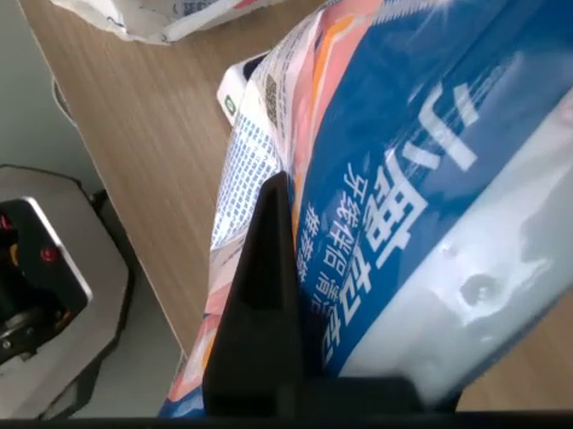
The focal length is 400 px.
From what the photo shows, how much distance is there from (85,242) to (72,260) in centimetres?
5.3

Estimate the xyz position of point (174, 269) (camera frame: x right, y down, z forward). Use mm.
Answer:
(-102, 50, 352)

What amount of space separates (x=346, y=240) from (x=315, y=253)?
10mm

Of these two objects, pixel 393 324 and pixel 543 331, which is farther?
pixel 543 331

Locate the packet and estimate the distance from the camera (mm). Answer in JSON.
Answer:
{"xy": [463, 203], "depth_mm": 52}

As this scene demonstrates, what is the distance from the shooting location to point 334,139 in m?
0.073

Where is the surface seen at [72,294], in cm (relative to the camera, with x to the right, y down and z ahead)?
(-41.5, 15.5, 74.0)

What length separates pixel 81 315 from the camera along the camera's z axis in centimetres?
73.2

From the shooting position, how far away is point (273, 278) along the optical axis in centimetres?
9.0

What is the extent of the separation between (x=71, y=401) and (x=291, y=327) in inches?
34.22

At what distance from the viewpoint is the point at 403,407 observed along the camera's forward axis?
6.0cm

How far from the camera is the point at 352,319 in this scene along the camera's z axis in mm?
69

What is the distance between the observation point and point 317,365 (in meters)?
0.078

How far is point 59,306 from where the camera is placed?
2.441ft

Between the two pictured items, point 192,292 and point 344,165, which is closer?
point 344,165

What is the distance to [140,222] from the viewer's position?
1.156 feet

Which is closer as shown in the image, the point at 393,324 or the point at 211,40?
the point at 393,324

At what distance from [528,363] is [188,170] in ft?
1.376
